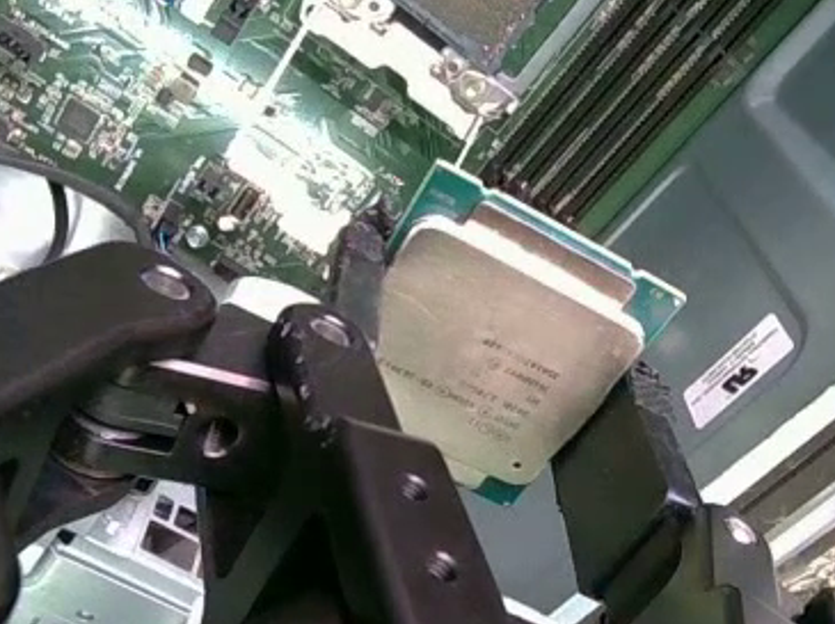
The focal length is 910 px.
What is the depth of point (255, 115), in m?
0.293
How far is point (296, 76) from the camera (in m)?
0.286
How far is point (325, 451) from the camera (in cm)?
9.1
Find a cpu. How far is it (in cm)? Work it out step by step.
Location: (504, 348)
Edge pixels: (382, 274), (597, 405)
Size in pixels = √((597 - 382)² + (405 - 274)²) = 252 px
Actual size ≈ 4.2 cm
Distance from the camera = focal length · actual size / size in pixels = 910 · 4.2 / 252 = 15.2 cm
